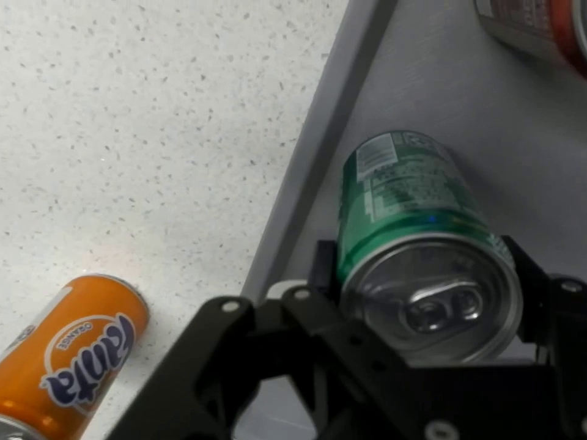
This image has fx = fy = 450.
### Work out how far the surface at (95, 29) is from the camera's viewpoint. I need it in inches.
8.8 inches

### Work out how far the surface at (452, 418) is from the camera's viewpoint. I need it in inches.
2.7 inches

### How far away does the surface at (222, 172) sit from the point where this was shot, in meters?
0.251 meters

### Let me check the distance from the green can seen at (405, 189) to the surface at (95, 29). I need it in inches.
6.8 inches

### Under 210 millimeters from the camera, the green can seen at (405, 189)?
yep

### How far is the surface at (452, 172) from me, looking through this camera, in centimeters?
17.1 centimeters

